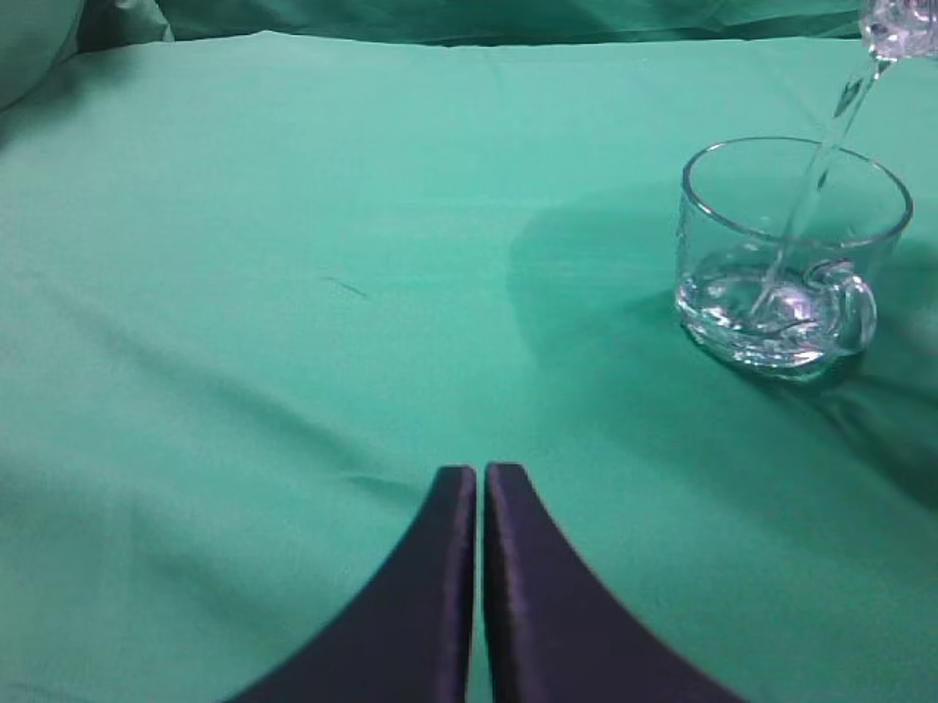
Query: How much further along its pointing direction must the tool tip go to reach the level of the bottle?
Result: 0.160 m
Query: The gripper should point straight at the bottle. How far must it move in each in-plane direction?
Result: 0.139 m to the right and 0.079 m up
